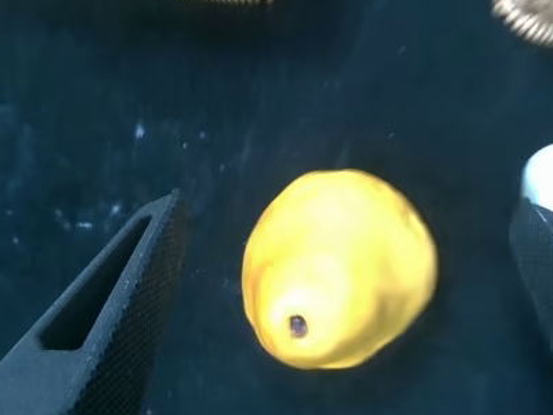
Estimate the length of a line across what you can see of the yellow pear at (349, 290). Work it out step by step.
Real size ≈ 6.1 cm
Edges: (272, 200), (393, 341)
Apparent size = √((393 - 272)² + (341 - 200)²) = 186 px
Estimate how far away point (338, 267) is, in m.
0.126
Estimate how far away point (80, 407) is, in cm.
7.2
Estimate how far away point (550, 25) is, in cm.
18.0
